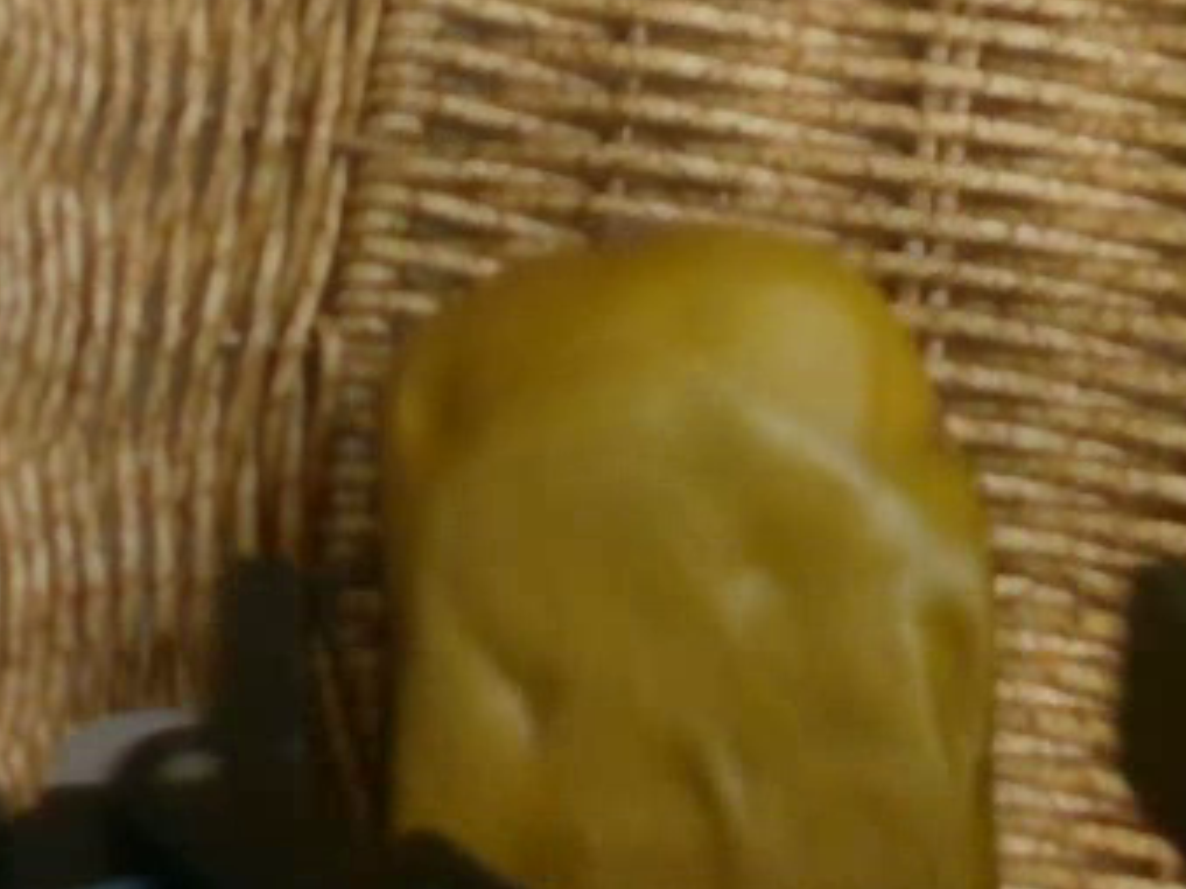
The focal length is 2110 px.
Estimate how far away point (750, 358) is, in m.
0.183
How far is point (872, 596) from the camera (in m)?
0.180
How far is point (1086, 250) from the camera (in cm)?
22.3
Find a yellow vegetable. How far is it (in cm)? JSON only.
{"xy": [687, 530], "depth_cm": 18.2}
